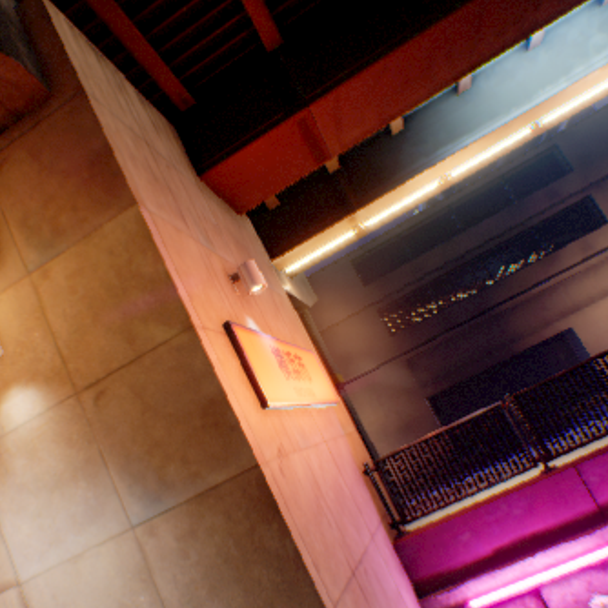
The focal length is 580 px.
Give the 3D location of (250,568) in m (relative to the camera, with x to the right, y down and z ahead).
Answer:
(-0.53, 2.51, 5.27)

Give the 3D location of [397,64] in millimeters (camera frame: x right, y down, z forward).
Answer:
(1440, -3799, 9897)

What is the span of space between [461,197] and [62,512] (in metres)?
27.9

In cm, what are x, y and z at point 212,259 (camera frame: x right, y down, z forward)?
(-129, -57, 790)

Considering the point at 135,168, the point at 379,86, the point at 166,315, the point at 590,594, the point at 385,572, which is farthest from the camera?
the point at 379,86

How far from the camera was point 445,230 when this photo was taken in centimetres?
3157

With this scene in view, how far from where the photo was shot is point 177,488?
18.2ft

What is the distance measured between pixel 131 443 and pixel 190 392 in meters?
0.83

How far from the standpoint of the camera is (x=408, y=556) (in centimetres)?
897

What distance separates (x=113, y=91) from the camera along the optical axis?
770 cm

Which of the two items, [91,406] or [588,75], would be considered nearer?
[91,406]

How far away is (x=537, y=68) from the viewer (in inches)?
572

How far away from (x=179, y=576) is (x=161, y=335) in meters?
2.38

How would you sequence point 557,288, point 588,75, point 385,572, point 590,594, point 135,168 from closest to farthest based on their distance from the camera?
point 135,168, point 385,572, point 590,594, point 588,75, point 557,288

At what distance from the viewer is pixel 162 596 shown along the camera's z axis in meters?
5.42

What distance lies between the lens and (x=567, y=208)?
29558mm

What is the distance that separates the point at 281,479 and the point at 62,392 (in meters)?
2.52

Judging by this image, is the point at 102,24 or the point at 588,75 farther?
the point at 588,75

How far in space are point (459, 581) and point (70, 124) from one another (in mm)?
8250

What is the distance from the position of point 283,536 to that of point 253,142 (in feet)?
22.0

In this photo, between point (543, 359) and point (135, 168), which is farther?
point (543, 359)

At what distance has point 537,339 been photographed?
28.7 m

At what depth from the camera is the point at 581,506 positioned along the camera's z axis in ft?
28.2
